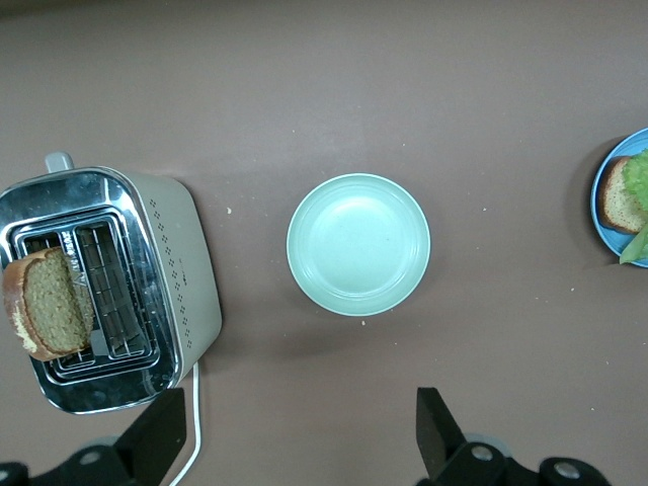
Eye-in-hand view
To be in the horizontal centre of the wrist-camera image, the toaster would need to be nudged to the right.
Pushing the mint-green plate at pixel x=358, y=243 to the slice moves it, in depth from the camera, closer
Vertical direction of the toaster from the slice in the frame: up
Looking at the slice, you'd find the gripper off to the right in this shot.
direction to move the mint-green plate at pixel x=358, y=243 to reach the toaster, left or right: left
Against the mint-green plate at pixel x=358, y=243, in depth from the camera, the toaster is closer.
